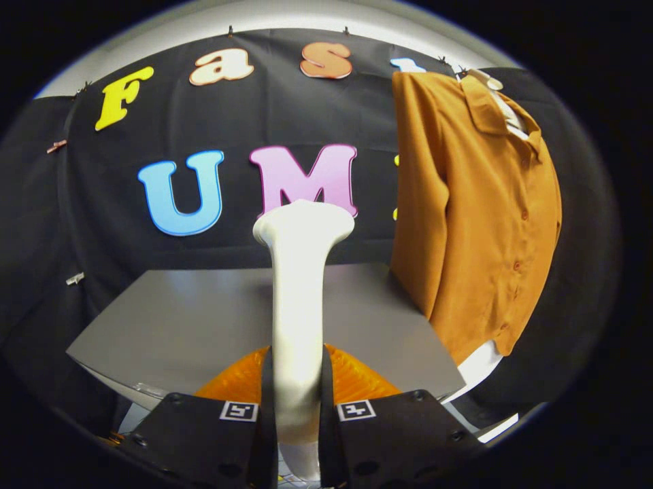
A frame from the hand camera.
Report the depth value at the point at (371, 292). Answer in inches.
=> 14.0in.
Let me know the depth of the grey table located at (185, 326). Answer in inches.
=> Maybe 9.7in.
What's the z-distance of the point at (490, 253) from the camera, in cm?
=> That's 28.1cm.
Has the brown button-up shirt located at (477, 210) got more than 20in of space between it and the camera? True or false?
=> False
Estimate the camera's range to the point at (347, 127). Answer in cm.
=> 70.9cm or so.
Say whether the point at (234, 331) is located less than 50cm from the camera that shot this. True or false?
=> True
